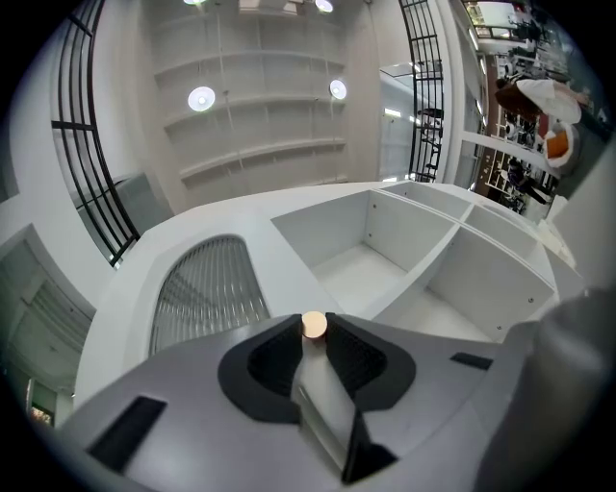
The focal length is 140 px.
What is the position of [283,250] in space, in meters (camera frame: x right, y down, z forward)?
(-0.045, 0.010, 0.234)

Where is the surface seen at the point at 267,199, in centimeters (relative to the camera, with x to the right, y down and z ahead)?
(-40.9, -42.1, 129.6)

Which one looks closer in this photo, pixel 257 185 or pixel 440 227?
pixel 440 227

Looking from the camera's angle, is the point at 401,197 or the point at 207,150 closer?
the point at 401,197

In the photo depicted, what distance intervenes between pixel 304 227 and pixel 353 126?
525.3 centimetres

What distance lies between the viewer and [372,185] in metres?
1.411

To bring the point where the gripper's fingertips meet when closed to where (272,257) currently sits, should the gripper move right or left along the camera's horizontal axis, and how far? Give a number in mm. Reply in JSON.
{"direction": "left", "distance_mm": 67}

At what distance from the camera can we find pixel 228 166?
3.101m

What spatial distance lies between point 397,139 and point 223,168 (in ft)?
18.850

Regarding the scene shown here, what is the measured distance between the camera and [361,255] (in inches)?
22.34

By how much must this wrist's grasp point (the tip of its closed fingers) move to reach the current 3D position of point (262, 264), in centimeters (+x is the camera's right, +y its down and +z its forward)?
(-8.0, -2.3, 9.9)

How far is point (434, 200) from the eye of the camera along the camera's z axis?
51.4 cm

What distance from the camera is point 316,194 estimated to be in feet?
4.136

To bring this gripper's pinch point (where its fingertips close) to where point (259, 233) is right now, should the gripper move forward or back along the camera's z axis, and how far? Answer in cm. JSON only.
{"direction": "forward", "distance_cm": 17.3}

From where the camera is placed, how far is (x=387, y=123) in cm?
361.0

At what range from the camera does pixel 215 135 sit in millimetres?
2559

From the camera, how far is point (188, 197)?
2910mm

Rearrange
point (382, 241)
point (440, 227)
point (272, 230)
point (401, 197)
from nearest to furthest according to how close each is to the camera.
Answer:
point (272, 230) → point (440, 227) → point (401, 197) → point (382, 241)

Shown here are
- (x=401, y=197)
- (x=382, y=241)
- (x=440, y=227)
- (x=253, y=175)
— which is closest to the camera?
(x=440, y=227)

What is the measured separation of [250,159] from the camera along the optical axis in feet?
10.778

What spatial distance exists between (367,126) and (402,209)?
16.127ft

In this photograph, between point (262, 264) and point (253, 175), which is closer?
point (262, 264)

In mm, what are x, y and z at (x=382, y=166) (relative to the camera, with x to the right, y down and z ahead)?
(2507, -2722, 4434)

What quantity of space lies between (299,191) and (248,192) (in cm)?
290.3

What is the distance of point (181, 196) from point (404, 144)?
7.322 m

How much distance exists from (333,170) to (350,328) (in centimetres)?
524.0

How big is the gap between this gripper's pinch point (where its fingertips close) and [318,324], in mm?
15
